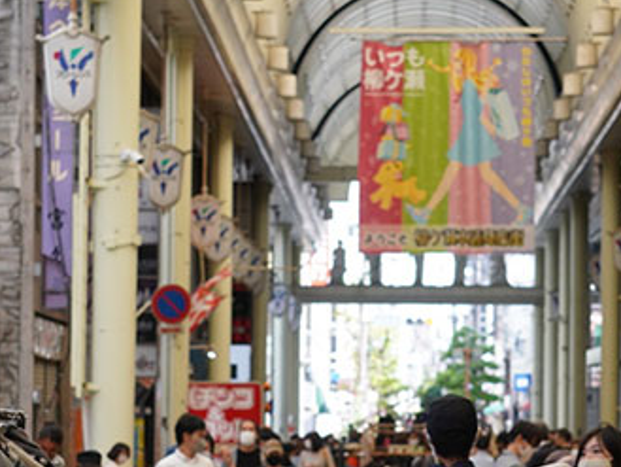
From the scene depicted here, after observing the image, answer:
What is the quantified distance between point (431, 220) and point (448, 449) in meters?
23.7

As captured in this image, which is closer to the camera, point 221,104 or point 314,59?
point 221,104

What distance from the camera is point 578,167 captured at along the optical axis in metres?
41.9

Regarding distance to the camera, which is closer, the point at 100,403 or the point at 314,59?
the point at 100,403

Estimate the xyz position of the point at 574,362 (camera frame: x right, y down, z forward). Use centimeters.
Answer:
(654, 317, 4951)

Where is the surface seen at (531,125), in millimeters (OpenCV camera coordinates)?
(3330, -1620, 30355)

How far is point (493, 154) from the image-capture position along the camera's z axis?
3061 centimetres

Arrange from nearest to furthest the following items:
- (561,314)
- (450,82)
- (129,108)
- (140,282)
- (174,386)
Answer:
(129,108), (174,386), (450,82), (140,282), (561,314)

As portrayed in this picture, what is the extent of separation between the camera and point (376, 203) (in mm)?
30661

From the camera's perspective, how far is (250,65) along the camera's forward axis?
110 feet

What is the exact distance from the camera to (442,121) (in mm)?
30306

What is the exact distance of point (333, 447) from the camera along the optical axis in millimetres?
35294

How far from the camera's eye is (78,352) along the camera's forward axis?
20.4 meters

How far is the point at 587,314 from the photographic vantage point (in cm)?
4916

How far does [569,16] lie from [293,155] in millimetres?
7757

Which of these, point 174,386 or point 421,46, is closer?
point 174,386

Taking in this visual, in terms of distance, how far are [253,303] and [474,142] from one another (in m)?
17.8

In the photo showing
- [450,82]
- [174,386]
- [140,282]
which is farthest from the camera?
[140,282]

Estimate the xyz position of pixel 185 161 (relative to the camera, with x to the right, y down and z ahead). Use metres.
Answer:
(-1.54, -0.89, 24.98)

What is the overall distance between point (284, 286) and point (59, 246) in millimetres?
26382

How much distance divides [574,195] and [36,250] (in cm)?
2522

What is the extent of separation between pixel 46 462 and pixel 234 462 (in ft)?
42.3

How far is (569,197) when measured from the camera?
158ft
